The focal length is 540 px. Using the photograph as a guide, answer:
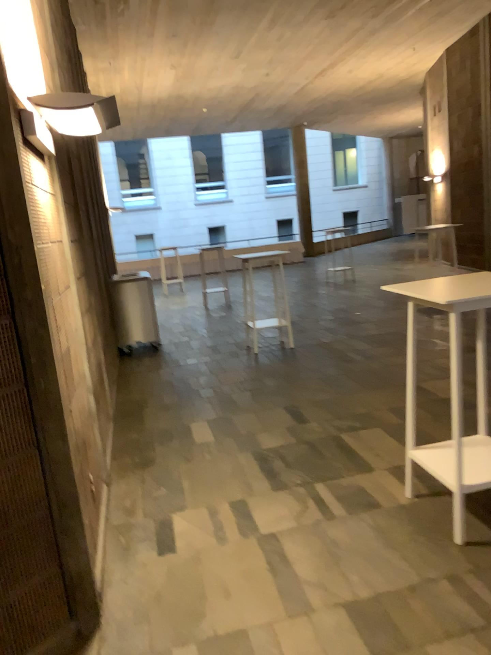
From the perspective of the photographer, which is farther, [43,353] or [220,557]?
[220,557]

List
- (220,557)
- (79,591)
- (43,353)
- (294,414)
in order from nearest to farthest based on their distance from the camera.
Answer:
(43,353)
(79,591)
(220,557)
(294,414)

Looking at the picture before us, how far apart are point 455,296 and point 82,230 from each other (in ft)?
9.94

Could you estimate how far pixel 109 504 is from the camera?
319 centimetres

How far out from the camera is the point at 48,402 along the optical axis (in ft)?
6.76

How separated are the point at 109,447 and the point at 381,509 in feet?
6.66

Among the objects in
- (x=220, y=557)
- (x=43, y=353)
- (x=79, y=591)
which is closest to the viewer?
(x=43, y=353)

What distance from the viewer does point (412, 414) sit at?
314 cm

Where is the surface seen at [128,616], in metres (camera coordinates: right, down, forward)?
(-0.49, 1.25, 2.29)

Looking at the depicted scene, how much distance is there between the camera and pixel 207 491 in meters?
3.29

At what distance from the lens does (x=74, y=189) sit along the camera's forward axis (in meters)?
4.12

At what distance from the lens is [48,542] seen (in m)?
2.12

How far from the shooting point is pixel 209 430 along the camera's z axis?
426cm

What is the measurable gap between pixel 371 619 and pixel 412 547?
0.51 meters

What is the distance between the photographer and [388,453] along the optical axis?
350 cm

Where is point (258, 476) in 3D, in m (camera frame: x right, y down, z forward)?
(0.09, 0.98, 3.42)

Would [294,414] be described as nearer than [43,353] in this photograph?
No

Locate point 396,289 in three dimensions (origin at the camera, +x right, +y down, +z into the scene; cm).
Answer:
(75, -15, 268)

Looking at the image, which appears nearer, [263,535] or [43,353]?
[43,353]

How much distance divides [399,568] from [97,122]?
248cm

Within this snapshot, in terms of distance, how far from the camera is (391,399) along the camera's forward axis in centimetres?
442

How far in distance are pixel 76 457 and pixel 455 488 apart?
175 centimetres

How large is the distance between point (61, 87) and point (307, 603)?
3.45 meters
